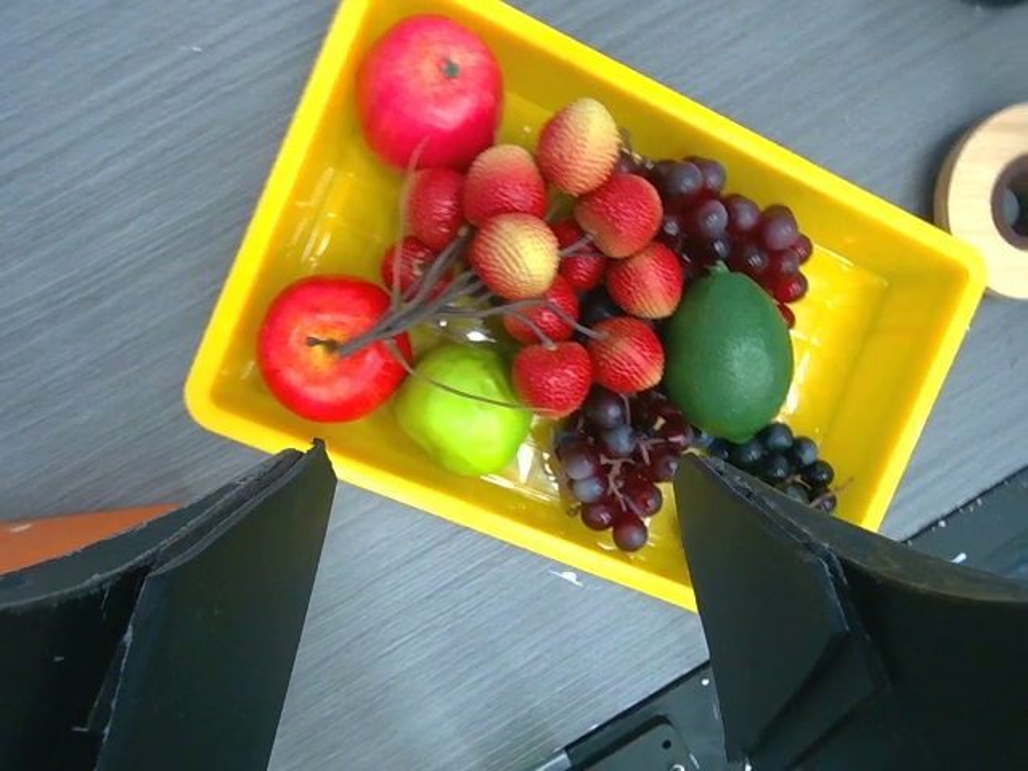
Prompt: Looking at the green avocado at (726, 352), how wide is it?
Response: approximately 6.8 centimetres

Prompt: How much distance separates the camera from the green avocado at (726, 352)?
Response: approximately 30.1 centimetres

